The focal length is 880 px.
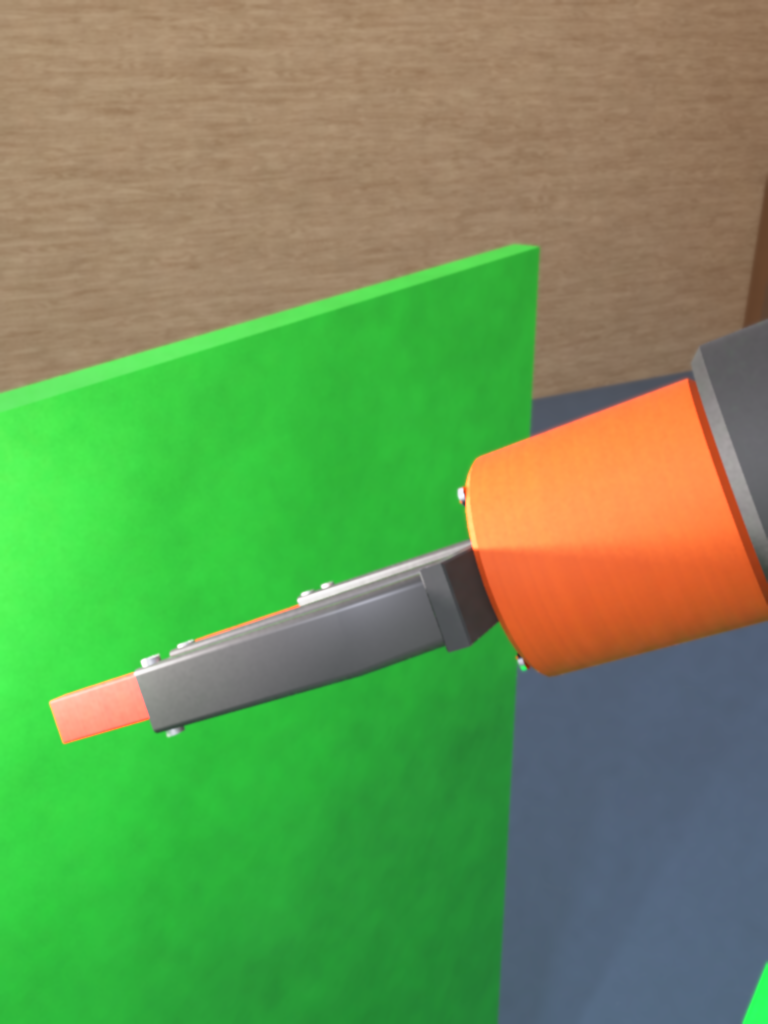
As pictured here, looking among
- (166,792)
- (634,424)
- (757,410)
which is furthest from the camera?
(166,792)

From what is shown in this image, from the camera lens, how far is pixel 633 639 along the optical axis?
0.659 feet

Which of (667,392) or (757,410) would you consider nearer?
(757,410)

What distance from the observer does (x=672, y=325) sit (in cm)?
397.9

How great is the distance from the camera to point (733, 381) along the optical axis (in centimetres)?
18.1

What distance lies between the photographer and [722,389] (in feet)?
0.594

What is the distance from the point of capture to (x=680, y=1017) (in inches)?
50.83

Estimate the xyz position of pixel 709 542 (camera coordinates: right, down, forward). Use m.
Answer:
(0.068, 0.006, 0.183)

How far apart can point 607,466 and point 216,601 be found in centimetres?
27.1

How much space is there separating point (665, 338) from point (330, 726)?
3811 mm

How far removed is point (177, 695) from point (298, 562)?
26.1cm

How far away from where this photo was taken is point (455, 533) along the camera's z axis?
0.601 m

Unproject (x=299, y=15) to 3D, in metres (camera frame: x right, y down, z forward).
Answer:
(-0.272, -1.597, 2.823)

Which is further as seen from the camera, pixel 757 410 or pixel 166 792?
pixel 166 792

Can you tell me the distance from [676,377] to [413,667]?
12.338 feet

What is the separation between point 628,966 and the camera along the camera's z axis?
1.367 m

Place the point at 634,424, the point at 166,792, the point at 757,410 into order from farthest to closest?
the point at 166,792
the point at 634,424
the point at 757,410

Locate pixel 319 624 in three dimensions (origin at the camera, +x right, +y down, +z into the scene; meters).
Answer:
(-0.014, 0.024, 0.191)

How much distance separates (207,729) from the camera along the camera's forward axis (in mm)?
443

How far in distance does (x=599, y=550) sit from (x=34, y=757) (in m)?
0.271

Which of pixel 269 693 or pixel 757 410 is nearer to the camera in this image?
pixel 757 410

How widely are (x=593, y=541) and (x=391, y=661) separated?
0.051m

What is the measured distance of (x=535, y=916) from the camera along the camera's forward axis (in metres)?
1.452
